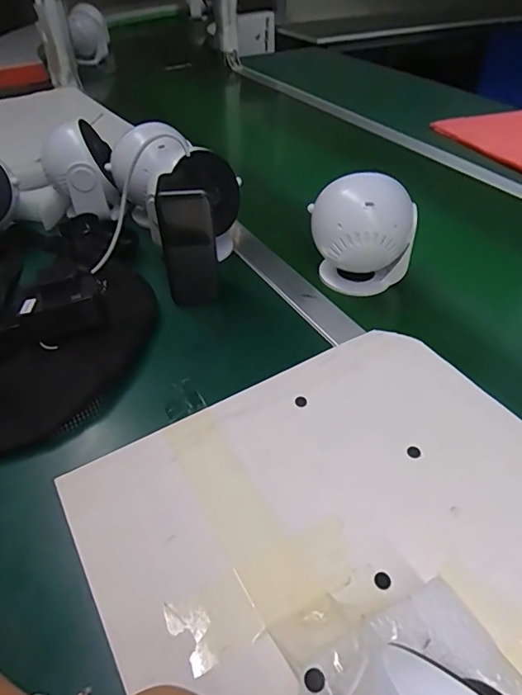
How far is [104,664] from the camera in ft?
0.904

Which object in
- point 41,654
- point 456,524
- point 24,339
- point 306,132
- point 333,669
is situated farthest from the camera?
point 306,132

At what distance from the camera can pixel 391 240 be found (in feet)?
1.622

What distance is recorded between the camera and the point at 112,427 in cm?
40.4

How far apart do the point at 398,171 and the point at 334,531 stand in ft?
4.668

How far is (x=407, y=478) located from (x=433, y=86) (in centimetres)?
138.6

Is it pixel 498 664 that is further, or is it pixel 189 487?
pixel 189 487

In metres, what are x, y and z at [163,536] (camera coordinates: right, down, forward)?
(-0.069, 0.132, 0.333)

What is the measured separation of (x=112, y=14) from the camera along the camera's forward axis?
6.593ft

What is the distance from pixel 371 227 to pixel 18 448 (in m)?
0.386

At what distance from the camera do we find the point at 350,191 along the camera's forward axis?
484 mm

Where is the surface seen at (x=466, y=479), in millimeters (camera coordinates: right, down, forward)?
(157, 101, 364)

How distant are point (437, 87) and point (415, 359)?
1266mm

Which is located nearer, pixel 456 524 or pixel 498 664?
pixel 498 664

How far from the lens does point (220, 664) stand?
275mm

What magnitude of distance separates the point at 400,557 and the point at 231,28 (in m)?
1.395

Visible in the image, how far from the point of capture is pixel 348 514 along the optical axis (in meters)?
0.343

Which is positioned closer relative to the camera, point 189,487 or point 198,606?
point 198,606

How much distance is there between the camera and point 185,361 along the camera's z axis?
46.1cm

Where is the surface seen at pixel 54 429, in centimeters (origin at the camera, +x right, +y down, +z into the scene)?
(-17.6, 7.0, 40.5)

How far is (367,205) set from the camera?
47.7cm

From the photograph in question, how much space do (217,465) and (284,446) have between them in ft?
0.185

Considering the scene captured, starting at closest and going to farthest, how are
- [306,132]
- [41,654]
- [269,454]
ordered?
[41,654]
[269,454]
[306,132]
